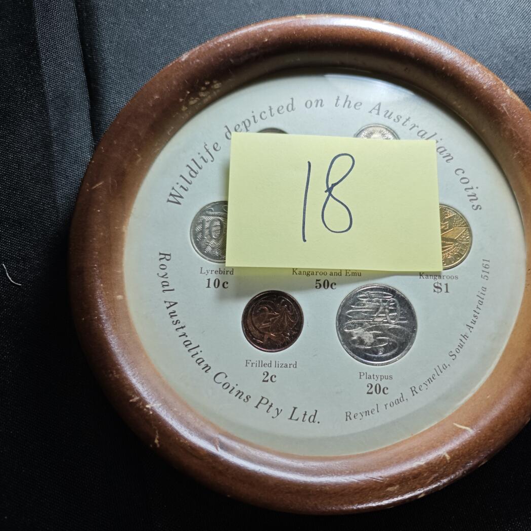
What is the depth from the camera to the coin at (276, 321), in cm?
17.2
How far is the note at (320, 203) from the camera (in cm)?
17.6
